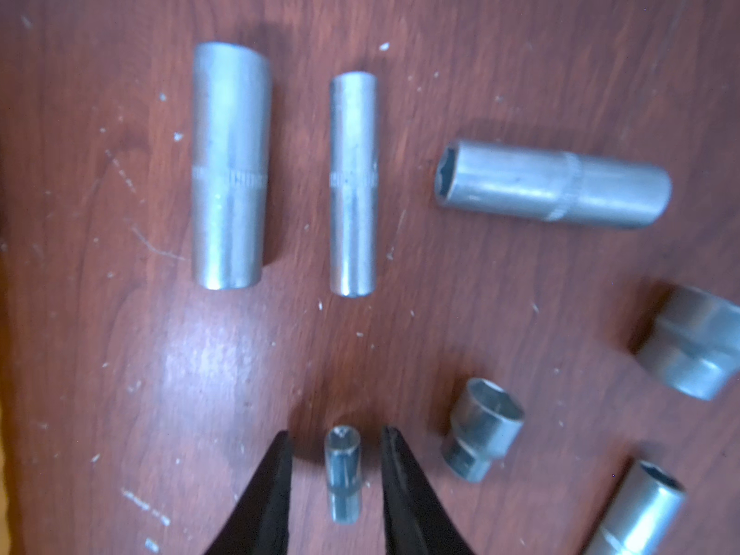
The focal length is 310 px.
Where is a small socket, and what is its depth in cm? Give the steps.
Location: (343, 476)
Edges: (341, 425), (346, 525)
Size in the image = sqrt((346 - 341)^2 + (525 - 425)^2) = 100 px
Real size ≈ 3.0 cm
Depth = focal length * real size / size in the image = 310 * 3.0 / 100 = 9.3 cm
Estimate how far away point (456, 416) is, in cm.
8.7
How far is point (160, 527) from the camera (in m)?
0.106
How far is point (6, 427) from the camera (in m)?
0.098
